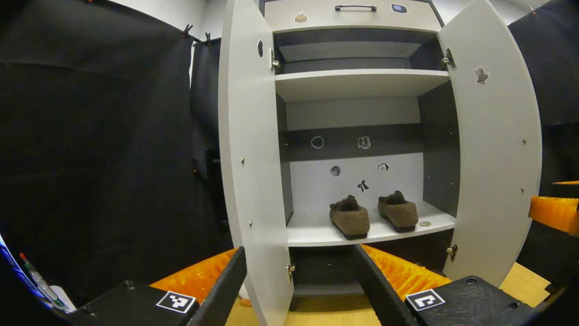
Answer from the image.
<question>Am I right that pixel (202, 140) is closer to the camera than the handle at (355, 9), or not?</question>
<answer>no</answer>
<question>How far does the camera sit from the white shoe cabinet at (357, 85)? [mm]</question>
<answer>around 509 mm</answer>
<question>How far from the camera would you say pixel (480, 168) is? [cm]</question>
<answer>around 34 cm</answer>
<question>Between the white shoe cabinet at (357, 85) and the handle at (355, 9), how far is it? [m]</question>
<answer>around 0.26 m</answer>
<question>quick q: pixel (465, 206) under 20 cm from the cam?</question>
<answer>no</answer>
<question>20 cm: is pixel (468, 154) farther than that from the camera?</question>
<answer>yes</answer>
